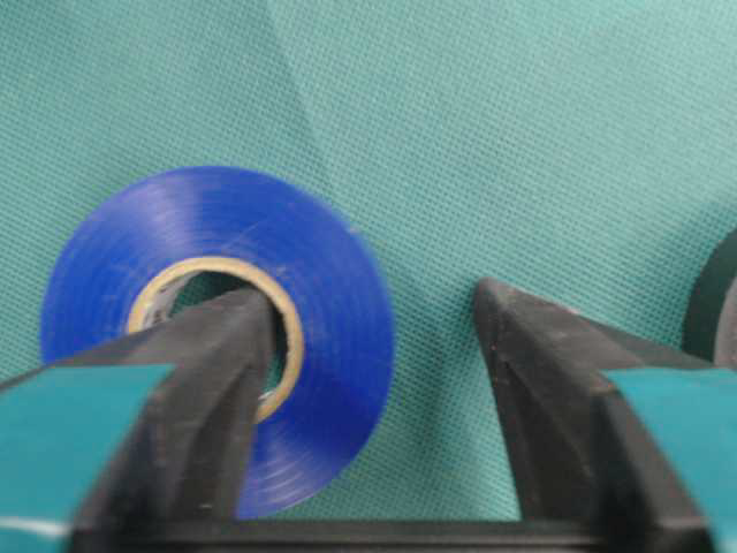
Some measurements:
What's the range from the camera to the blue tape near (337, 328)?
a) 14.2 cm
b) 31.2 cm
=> a
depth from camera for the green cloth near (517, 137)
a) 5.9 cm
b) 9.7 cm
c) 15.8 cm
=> c
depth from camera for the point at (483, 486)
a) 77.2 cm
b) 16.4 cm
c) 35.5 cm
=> b
